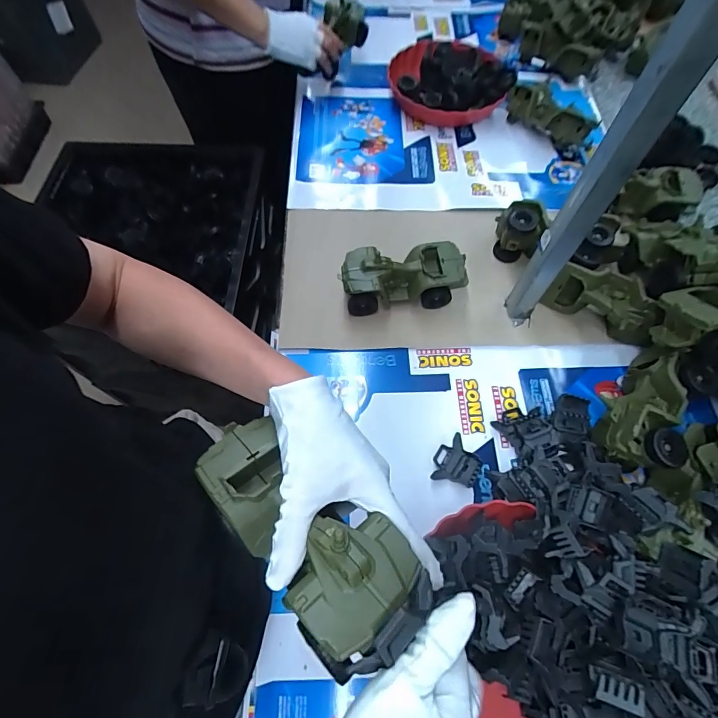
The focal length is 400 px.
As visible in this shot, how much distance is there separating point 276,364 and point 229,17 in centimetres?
64.1

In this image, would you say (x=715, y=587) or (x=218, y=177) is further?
(x=218, y=177)

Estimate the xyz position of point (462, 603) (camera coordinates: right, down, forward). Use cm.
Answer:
(6.1, 14.4, 23.6)

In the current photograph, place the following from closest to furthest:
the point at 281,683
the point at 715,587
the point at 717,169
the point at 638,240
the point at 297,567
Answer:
the point at 297,567
the point at 715,587
the point at 281,683
the point at 638,240
the point at 717,169

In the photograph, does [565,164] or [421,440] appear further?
[565,164]

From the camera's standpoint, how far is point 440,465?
1.673 feet

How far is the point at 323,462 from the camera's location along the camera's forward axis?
0.916ft

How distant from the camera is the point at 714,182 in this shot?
75.2 cm

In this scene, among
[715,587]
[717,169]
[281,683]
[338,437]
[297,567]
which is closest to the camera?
[297,567]

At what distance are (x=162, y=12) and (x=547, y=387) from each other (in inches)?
36.27

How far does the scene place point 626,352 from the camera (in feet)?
1.924

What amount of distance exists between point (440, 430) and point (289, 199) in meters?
0.472

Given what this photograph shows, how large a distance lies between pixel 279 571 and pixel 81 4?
2.550 metres

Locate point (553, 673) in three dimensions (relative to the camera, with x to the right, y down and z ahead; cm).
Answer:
(17.8, 28.7, 36.6)

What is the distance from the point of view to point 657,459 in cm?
45.0

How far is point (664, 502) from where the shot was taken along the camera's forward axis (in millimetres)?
426

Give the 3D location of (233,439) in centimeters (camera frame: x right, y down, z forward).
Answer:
(-9.7, 6.3, 31.2)

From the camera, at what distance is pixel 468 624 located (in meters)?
0.233

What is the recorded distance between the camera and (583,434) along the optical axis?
508 millimetres

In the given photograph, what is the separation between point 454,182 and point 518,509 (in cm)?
56.2

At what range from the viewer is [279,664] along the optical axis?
16.74 inches

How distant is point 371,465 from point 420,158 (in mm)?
668

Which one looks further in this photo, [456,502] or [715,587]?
[456,502]
